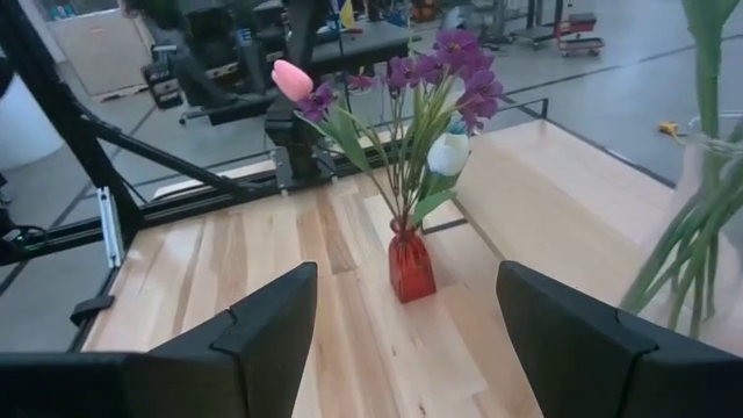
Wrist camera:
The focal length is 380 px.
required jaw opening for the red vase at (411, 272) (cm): 5.3
